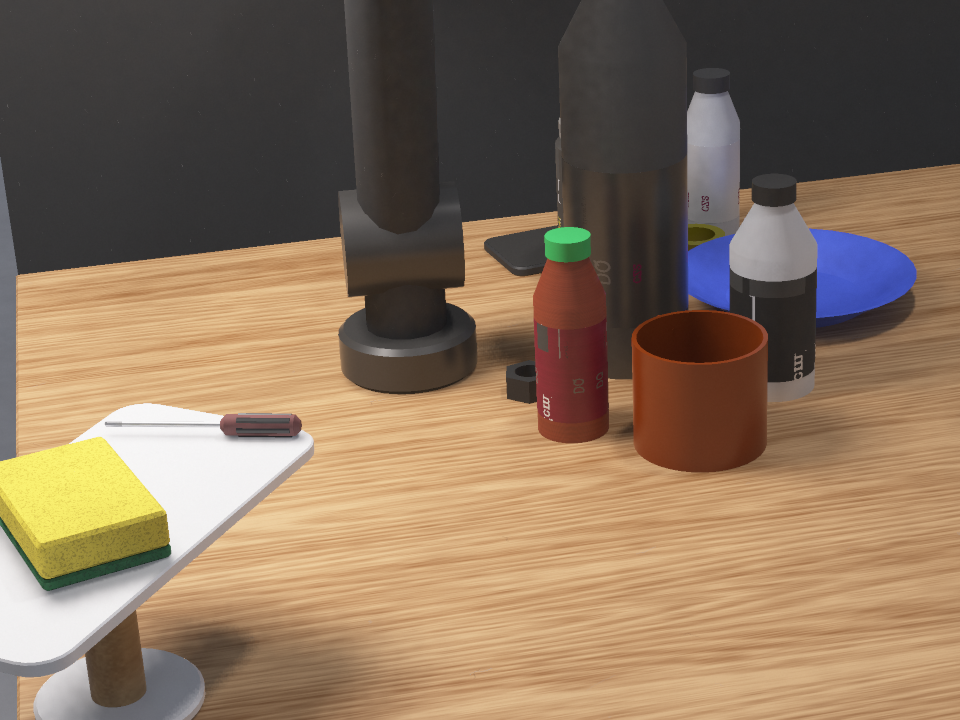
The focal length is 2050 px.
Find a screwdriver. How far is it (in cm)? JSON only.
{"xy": [234, 424], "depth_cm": 113.5}
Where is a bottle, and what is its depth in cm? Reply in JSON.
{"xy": [713, 152], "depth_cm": 166.8}
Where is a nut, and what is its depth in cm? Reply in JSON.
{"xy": [521, 382], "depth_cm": 142.6}
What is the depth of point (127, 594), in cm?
99.0
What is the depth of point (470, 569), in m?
1.225
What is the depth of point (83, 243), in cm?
195.7
